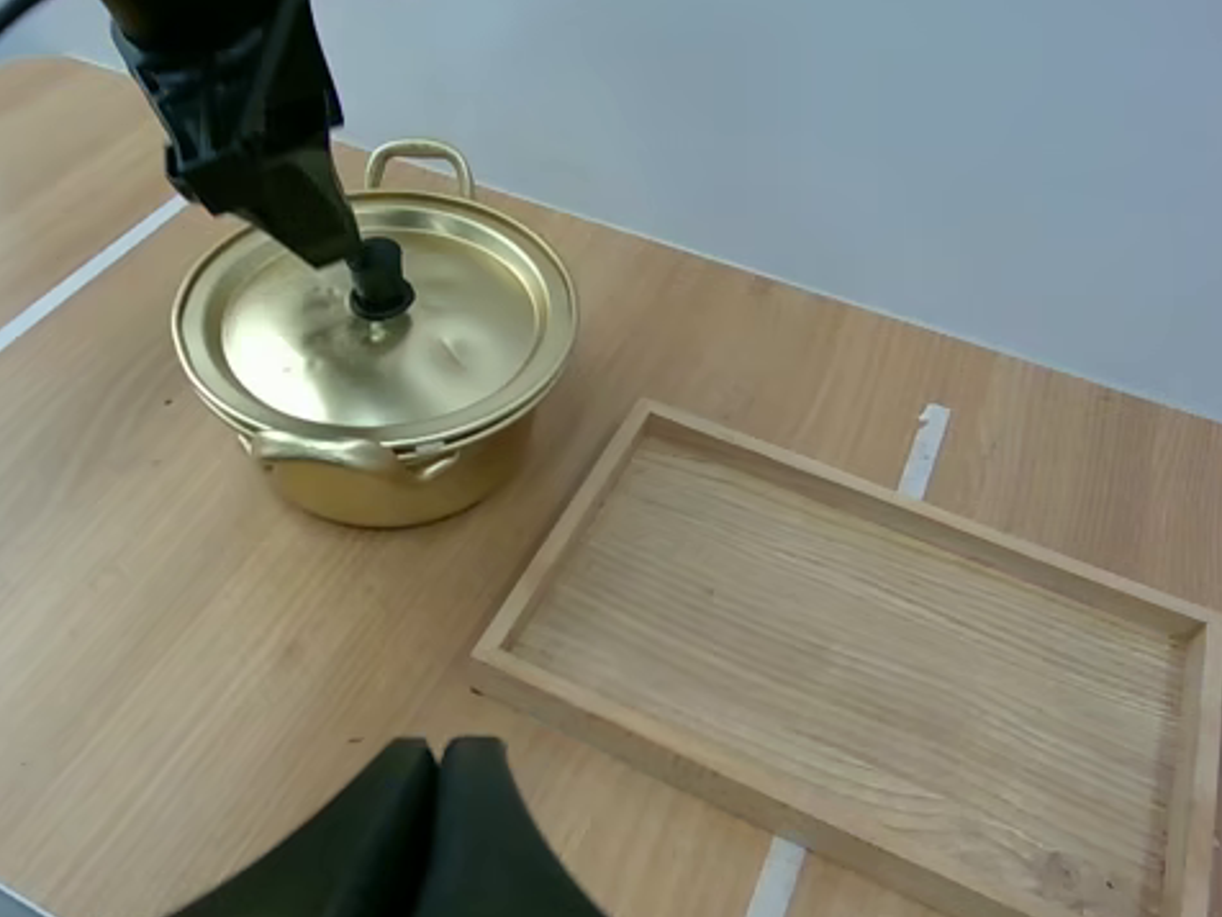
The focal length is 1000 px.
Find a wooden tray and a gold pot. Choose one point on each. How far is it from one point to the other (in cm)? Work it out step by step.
Wooden tray: pixel (922, 694), depth ≈ 38.9 cm
Gold pot: pixel (391, 422), depth ≈ 38.0 cm
Gap in the image plane ≈ 23.1 cm
Depth gap = 38.9 - 38.0 = 0.9 cm
Total distance = sqrt(gap in the image plane^2 + depth gap^2) = sqrt(23.1^2 + 0.9^2) = 23.1 cm
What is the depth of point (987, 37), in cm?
42.9
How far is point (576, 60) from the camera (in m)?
0.527
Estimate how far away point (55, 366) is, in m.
0.503
